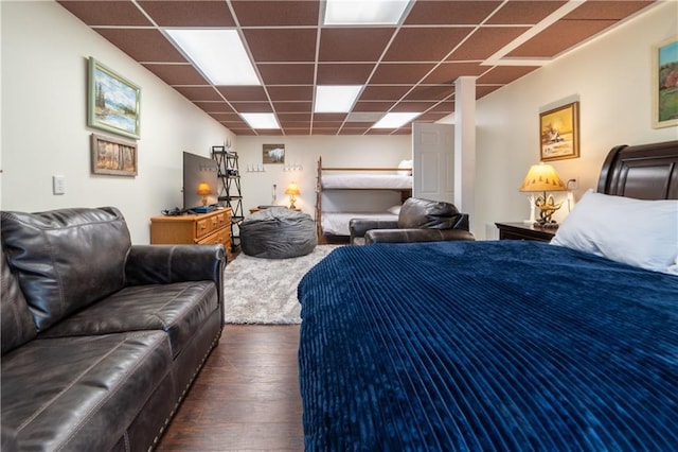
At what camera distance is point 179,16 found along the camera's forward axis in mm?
2287

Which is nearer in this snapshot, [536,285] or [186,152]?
[536,285]

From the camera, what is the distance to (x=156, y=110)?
3.42m

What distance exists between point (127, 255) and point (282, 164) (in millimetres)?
5185

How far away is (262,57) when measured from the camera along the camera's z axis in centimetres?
296

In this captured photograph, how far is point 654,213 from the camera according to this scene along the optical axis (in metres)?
1.40

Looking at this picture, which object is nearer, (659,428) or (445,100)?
(659,428)

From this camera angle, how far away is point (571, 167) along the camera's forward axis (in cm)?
300

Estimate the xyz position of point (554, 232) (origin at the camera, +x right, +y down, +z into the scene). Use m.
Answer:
(1.77, 0.06, 2.52)

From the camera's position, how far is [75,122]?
2268 millimetres

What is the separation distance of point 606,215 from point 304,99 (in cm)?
367

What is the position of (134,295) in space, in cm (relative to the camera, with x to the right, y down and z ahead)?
(-110, 37, 165)

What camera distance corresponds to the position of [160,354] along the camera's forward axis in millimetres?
1202

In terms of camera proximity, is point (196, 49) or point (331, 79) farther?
point (331, 79)

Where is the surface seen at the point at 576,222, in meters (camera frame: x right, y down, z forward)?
(1.35, -0.02, 1.74)

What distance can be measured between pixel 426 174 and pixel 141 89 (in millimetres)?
3556

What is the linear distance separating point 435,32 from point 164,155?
316 cm

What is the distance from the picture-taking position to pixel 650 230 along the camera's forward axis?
1.37 metres

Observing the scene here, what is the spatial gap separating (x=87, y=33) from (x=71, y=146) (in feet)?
3.06

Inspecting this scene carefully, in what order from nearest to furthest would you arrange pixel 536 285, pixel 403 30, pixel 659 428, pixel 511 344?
pixel 659 428 < pixel 511 344 < pixel 536 285 < pixel 403 30

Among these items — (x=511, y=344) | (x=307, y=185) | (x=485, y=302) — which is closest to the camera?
(x=511, y=344)

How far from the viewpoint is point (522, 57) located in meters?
3.09

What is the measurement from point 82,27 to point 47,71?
1.93ft
